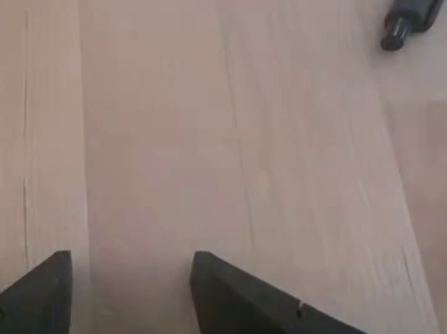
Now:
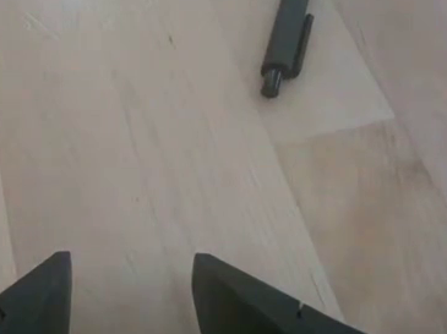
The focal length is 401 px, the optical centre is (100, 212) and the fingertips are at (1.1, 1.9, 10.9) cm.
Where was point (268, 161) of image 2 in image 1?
[375, 120]
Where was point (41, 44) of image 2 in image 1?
out of view
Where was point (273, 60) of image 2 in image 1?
[403, 7]
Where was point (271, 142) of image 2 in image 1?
[381, 101]
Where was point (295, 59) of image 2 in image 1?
[431, 8]
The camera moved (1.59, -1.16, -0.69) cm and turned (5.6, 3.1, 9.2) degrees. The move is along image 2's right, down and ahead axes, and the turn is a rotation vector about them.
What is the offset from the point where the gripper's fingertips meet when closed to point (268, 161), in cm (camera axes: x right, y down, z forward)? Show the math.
Match in image 1: (375, 120)
Lens distortion: small
Corrected for the turn = (375, 120) rotated by (-5.6, -3.1, -9.2) degrees = (325, 124)
Parallax in x = 325 - 268 = 57 px
Pixels from centre = 325 - 100 = 225 px
Depth = (focal length * move right - pixels from centre * move ahead) / parallax = (401 * 1.59 - 225 * (-0.69)) / 57 = (637.59 - (-155.25)) / 57 = 792.84 / 57 = 13.9 cm
Right of the camera = (x - centre x) * depth / focal length = (268 - 100) * 13.9 / 401 = 5.8 cm
Down from the camera = (y - centre y) * depth / focal length = (161 - 212) * 13.9 / 401 = -1.8 cm
From the fingertips = (right, down, depth) - fingertips = (5.8, -1.8, 13.9) - (1.1, 1.9, 10.9) = (4.7, -3.7, 3.0) cm
Would the fingertips close on that exact spot? no
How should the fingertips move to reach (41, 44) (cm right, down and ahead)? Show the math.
Match in image 1: out of view, so can't triangulate
Depth by eye ≈ 15.2 cm
Right of the camera = (x - centre x) * depth / focal length = (41 - 100) * 15.2 / 401 = -2.2 cm
Down from the camera = (y - centre y) * depth / focal length = (44 - 212) * 15.2 / 401 = -6.4 cm
From the fingertips = (right, down, depth) - fingertips = (-2.2, -6.4, 15.2) - (1.1, 1.9, 10.9) = (-3.3, -8.3, 4.3) cm
Would the fingertips close on that exact spot? no
